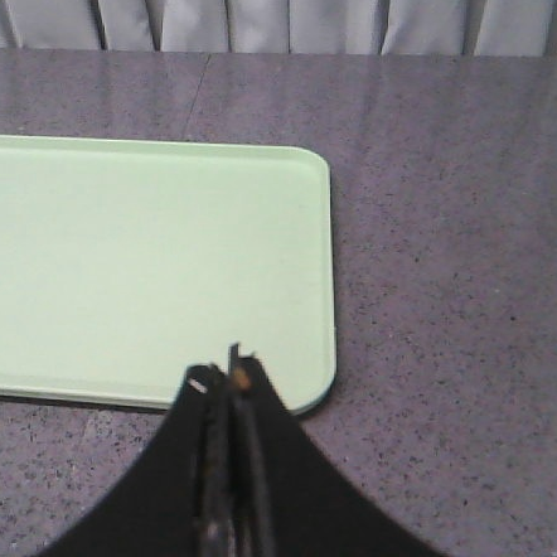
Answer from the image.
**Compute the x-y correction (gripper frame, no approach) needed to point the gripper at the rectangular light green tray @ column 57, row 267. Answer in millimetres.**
Move the gripper 109 mm left and 92 mm down.

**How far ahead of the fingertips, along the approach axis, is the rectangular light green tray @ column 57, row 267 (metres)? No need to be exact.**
I'd say 0.28 m.

